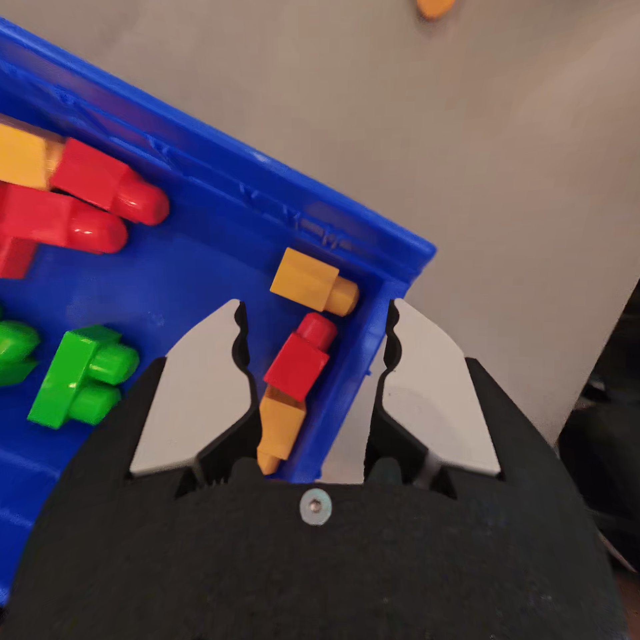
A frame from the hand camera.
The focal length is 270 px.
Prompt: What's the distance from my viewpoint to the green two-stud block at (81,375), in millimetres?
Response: Maybe 174 mm.

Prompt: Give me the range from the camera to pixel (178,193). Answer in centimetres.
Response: Maybe 19.1 cm.

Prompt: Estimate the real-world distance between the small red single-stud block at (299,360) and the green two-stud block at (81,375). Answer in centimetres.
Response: Roughly 14.1 cm in a straight line.

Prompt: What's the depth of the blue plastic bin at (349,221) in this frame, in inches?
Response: It's 4.7 in away.

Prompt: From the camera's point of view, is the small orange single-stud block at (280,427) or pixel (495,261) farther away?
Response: Pixel (495,261) lies farther out.

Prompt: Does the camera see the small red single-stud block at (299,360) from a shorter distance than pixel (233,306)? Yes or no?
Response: No

